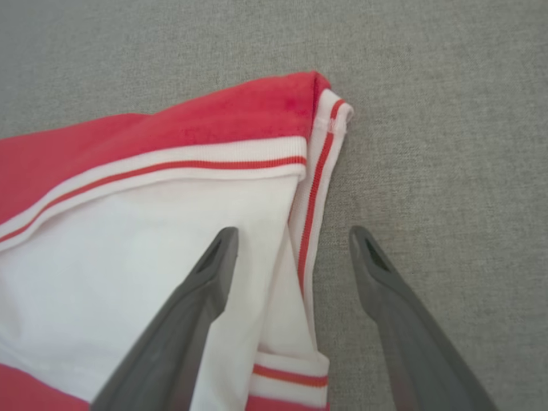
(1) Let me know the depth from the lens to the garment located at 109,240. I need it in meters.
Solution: Around 0.120 meters
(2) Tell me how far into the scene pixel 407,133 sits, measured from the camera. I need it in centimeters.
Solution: Around 11.6 centimeters
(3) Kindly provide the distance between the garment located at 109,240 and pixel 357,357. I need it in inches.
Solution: Around 4.3 inches
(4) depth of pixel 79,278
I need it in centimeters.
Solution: Around 12.0 centimeters
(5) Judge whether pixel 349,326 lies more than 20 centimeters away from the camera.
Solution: No
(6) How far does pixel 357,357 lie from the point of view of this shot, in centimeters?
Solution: Around 10.4 centimeters
